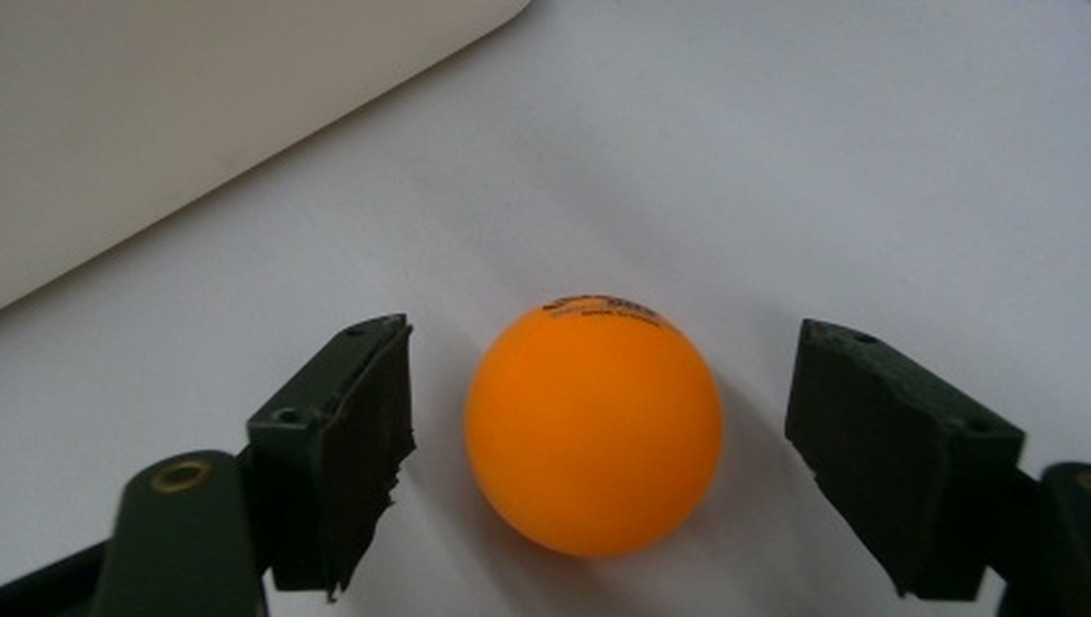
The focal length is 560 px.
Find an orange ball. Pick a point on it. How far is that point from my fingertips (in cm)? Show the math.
Where the fingertips would meet: at (588, 340), depth ≈ 11.2 cm
Orange ball: at (595, 428), depth ≈ 7.6 cm
Ahead = object depth - fingertip depth = 7.6 - 11.2 = -3.6 cm
Right of the fingertips ≈ -0.2 cm
Down from the fingertips ≈ 1.0 cm
Straight-line distance = √(ahead² + right² + down²) = √((-3.6)² + (-0.2)² + 1.0²) = 3.7 cm
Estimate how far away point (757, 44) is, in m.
0.16
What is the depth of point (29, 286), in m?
0.12
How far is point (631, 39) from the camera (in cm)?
16.4
